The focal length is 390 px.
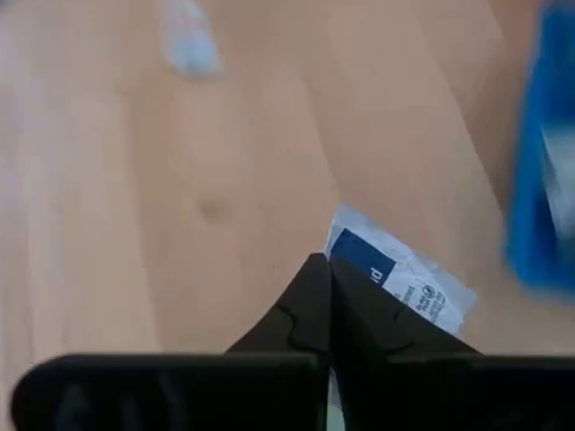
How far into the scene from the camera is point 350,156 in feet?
0.86

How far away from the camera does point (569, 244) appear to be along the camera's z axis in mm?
196

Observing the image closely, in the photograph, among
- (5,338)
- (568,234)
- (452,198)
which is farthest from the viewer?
(5,338)

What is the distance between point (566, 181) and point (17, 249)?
0.37 m

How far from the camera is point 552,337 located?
0.703 ft

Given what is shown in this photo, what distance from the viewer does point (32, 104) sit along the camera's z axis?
0.33 m

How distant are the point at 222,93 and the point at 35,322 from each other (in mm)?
215

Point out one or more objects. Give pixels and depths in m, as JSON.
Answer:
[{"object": "white packet", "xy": [404, 284], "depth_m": 0.105}]

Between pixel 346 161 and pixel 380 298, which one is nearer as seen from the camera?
pixel 380 298

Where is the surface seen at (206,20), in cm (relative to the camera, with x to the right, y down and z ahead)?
(-6.4, -15.5, 30.9)

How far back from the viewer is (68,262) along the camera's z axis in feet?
0.94

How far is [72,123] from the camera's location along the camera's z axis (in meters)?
0.31

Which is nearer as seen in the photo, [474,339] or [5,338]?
[474,339]

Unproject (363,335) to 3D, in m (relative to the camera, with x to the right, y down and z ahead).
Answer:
(0.014, 0.022, 0.070)

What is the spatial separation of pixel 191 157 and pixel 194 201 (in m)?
0.03

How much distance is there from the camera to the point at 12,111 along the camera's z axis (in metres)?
0.33

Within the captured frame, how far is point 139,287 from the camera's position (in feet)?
0.89

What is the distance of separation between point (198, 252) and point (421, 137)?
0.17m
